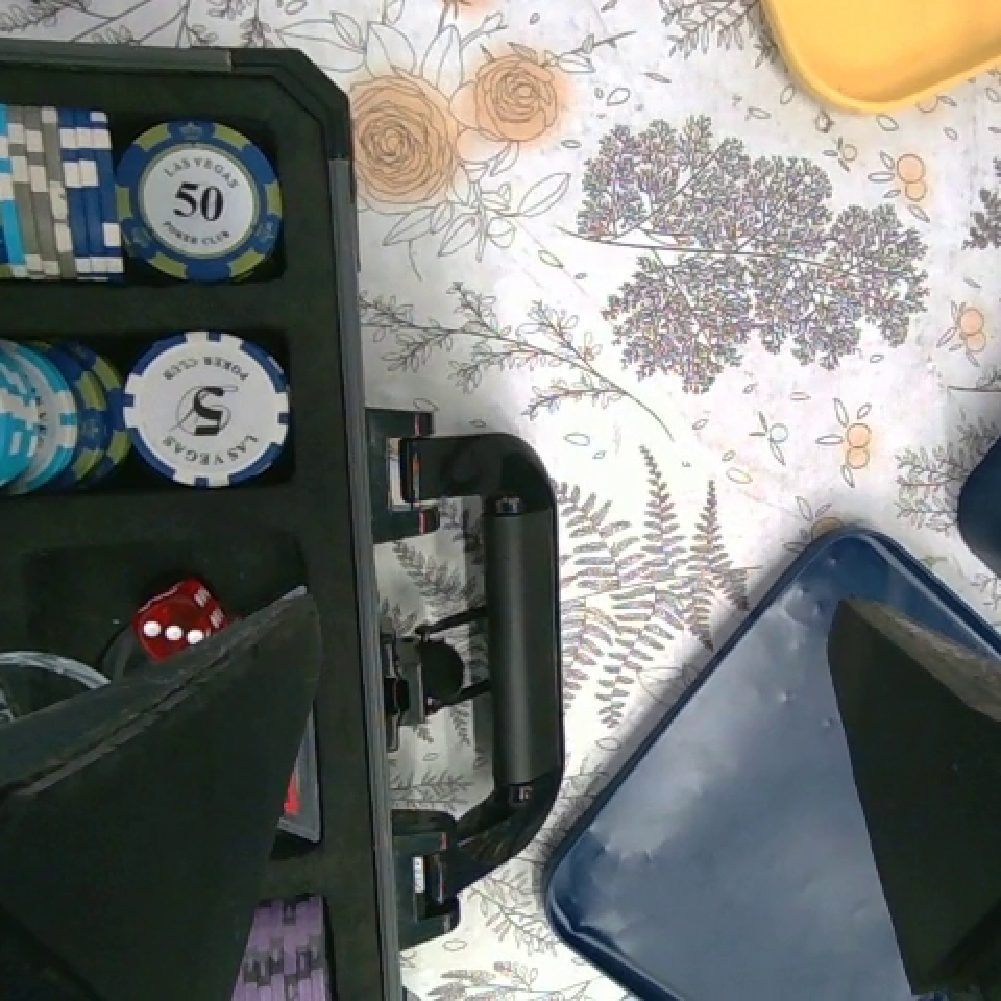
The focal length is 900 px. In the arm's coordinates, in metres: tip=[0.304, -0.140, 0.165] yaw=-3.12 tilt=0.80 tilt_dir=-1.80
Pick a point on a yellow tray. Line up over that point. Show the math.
Yellow tray: pixel (879, 53)
Spot straight below the gripper: (480, 526)
Offset right in the image ~ 0.139 m
Offset up in the image ~ 0.159 m
Image right, in the arm's axes = (cos(yaw), sin(yaw)) = (cos(-3.12), sin(-3.12)) = (-1.000, -0.022)
Image up, in the arm's axes = (-sin(yaw), cos(yaw)) = (0.022, -1.000)
Move = offset right * image right + offset up * image up = 0.139 * (-1.000, -0.022) + 0.159 * (0.022, -1.000) = (-0.136, -0.162) m
Goal = tip + move = (0.304, -0.140) + (-0.136, -0.162) = (0.168, -0.302) m
Length of the move = sqrt((-0.136)**2 + (-0.162)**2) = 0.212 m
Already lined up (within 0.02 m)? 0.212 >= 0.02, so no
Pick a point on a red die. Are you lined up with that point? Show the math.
Red die: pixel (180, 616)
Spot straight below the gripper: (480, 526)
Offset right in the image ~ -0.082 m
Offset up in the image ~ -0.017 m
Image right, in the arm's axes = (cos(yaw), sin(yaw)) = (cos(-3.12), sin(-3.12)) = (-1.000, -0.022)
Image up, in the arm's axes = (-sin(yaw), cos(yaw)) = (0.022, -1.000)
Move = offset right * image right + offset up * image up = -0.082 * (-1.000, -0.022) + (-0.017) * (0.022, -1.000) = (0.082, 0.019) m
Goal = tip + move = (0.304, -0.140) + (0.082, 0.019) = (0.386, -0.121) m
Length of the move = sqrt(0.082**2 + 0.019**2) = 0.084 m
Lined up (within 0.02 m)? 0.084 >= 0.02, so no
